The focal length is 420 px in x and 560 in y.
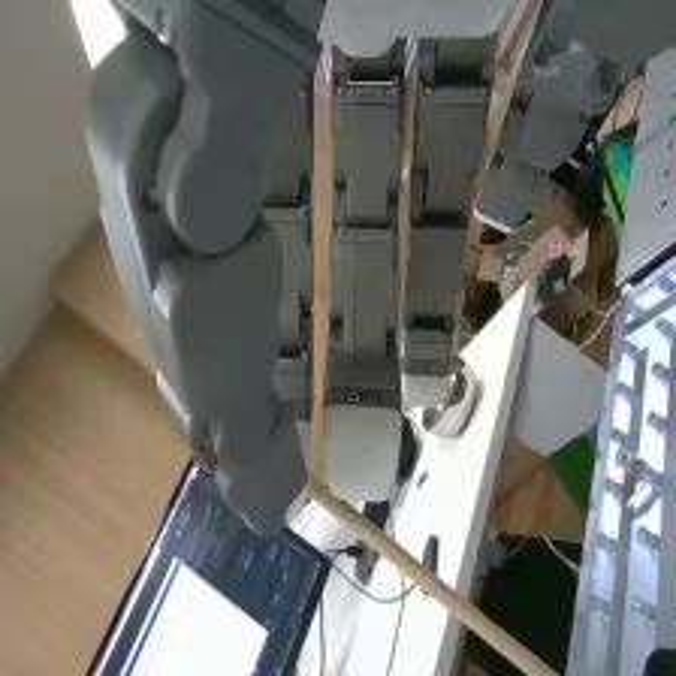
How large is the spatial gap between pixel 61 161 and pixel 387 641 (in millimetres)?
2342

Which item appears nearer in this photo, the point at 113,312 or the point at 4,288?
the point at 4,288

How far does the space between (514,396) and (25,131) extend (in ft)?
7.17

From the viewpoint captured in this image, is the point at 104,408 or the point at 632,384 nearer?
the point at 632,384

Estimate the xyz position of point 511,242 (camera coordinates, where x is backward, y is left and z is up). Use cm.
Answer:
(-246.1, -100.9, 42.1)

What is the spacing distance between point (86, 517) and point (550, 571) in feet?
7.89

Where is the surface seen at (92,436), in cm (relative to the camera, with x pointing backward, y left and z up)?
(-240.1, 146.4, -43.9)

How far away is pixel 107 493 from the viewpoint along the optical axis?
2.33 metres

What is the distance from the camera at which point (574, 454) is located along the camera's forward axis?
990 mm

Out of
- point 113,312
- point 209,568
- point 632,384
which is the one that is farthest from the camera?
point 113,312

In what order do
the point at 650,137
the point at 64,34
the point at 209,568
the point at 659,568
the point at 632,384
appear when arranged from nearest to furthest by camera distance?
the point at 659,568
the point at 632,384
the point at 650,137
the point at 209,568
the point at 64,34

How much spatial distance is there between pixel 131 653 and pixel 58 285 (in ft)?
7.23

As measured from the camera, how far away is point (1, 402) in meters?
2.34

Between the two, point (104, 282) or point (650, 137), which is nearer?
point (650, 137)

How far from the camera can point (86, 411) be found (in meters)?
2.43

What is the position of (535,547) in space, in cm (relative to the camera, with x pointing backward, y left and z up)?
(-79.6, -37.5, -30.9)

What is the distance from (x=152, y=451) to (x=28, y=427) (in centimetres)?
67.8

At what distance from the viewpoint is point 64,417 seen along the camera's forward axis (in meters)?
2.39

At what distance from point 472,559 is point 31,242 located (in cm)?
247.8

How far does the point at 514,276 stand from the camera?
2.26 meters

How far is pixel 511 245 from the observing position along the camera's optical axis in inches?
97.42

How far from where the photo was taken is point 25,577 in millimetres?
2131

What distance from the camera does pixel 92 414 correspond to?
2432 millimetres
